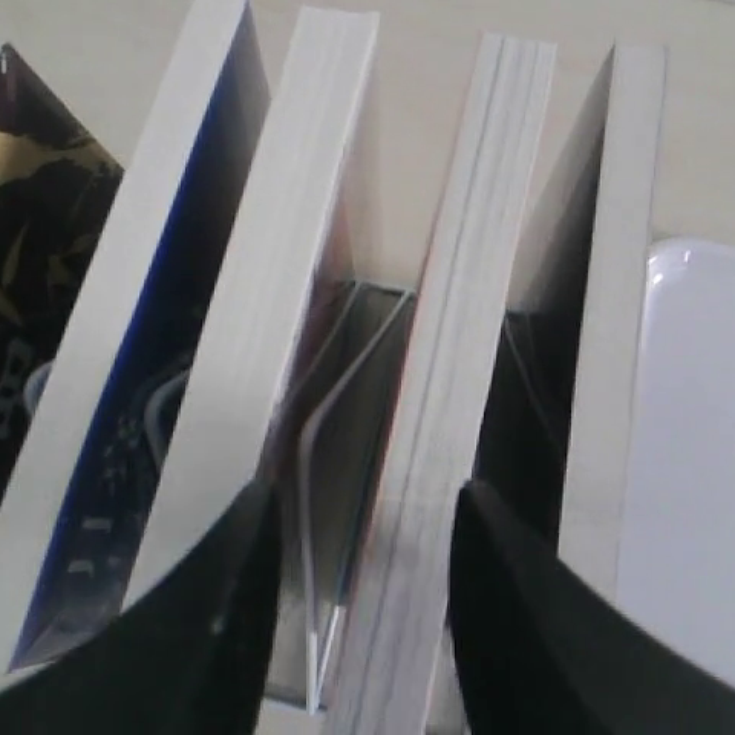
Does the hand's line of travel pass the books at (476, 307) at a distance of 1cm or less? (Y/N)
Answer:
N.
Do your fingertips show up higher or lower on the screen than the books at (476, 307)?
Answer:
Lower.
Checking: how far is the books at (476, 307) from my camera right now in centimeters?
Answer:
Around 13.9cm.
